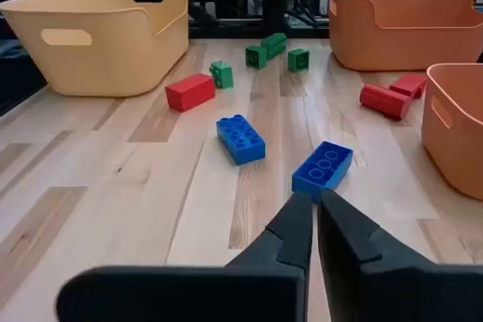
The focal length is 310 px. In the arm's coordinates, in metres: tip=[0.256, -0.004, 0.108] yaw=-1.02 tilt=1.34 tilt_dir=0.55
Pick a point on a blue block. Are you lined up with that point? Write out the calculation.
Blue block: pixel (319, 174)
Going straight down, the gripper lands: below the image
Offset right in the image ≈ 0.025 m
Offset up in the image ≈ 0.140 m
Image right, in the arm's axes = (cos(yaw), sin(yaw)) = (cos(-1.02), sin(-1.02)) = (0.523, -0.852)
Image up, in the arm's axes = (-sin(yaw), cos(yaw)) = (0.852, 0.523)
Move = offset right × image right + offset up × image up = 0.025 × (0.523, -0.852) + 0.140 × (0.852, 0.523) = (0.132, 0.052) m
Goal = tip + move = (0.256, -0.004) + (0.132, 0.052) = (0.388, 0.048) m
Distance to move = √(0.132² + 0.052²) = 0.142 m
Lined up (within 0.02 m)? 0.142 ≥ 0.02, so no
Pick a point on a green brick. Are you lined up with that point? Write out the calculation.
Green brick: pixel (221, 70)
Going straight down, the gripper lands: below the image
Offset right in the image ≈ -0.098 m
Offset up in the image ≈ 0.364 m
Image right, in the arm's axes = (cos(yaw), sin(yaw)) = (cos(-1.02), sin(-1.02)) = (0.523, -0.852)
Image up, in the arm's axes = (-sin(yaw), cos(yaw)) = (0.852, 0.523)
Move = offset right × image right + offset up × image up = -0.098 × (0.523, -0.852) + 0.364 × (0.852, 0.523) = (0.259, 0.274) m
Goal = tip + move = (0.256, -0.004) + (0.259, 0.274) = (0.515, 0.270) m
Distance to move = √(0.259² + 0.274²) = 0.377 m
Lined up (within 0.02 m)? 0.377 ≥ 0.02, so no
